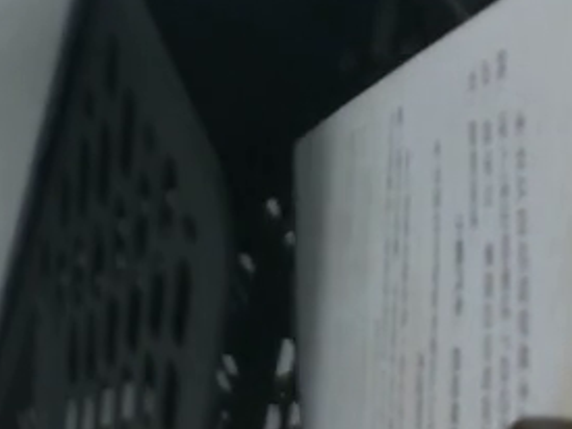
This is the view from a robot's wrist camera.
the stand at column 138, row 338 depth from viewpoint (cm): 33
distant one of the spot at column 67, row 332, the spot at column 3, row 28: spot at column 67, row 332
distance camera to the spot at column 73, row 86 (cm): 33
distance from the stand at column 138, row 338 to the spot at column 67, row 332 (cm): 6
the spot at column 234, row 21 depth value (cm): 35
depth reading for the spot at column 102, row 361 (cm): 36
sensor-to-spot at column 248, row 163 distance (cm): 39
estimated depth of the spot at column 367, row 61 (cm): 35
